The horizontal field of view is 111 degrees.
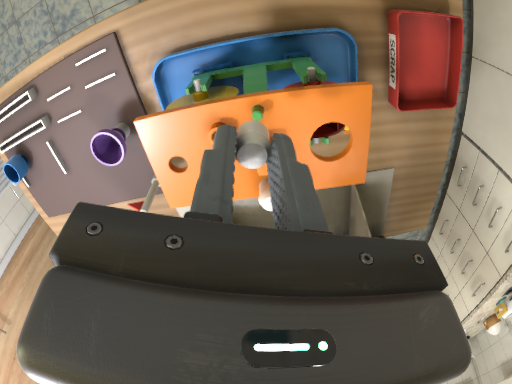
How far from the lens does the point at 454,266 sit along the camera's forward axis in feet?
4.668

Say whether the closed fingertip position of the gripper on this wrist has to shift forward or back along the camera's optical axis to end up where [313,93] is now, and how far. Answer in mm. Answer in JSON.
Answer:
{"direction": "forward", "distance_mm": 33}

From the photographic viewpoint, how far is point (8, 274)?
44.69 inches

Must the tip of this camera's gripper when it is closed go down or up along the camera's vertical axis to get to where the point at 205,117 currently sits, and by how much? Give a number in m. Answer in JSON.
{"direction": "up", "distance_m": 0.029}

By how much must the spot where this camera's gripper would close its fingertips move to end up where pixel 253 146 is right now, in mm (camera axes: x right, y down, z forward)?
(1, 4, -15)

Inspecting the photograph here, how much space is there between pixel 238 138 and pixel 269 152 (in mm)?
18

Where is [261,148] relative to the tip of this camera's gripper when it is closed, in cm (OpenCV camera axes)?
(0.5, 0.5, -1.4)

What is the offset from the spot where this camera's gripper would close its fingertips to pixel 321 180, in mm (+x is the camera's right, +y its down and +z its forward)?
(61, 17, 84)

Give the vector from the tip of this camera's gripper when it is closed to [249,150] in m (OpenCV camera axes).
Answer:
(-0.001, 0.006, -0.014)

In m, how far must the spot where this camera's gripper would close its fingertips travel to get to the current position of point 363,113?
0.103

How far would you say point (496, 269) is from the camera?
38.33 inches

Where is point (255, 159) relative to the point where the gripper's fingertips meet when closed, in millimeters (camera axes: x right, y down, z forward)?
(2, 10, -12)

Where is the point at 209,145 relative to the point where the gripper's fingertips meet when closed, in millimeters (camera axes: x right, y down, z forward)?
(-35, -10, 59)

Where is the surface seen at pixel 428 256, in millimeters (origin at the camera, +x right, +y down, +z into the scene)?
(56, 21, 72)

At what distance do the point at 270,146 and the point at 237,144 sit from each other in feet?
0.058

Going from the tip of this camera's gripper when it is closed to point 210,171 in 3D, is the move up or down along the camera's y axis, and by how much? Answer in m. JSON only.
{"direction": "down", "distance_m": 0.019}

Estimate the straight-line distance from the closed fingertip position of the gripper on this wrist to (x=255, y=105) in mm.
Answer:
54

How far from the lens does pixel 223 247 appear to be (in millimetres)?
61

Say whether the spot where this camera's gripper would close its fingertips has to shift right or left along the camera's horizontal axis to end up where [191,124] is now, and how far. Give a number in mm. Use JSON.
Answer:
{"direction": "left", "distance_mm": 48}

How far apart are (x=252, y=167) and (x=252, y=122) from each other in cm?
2.8
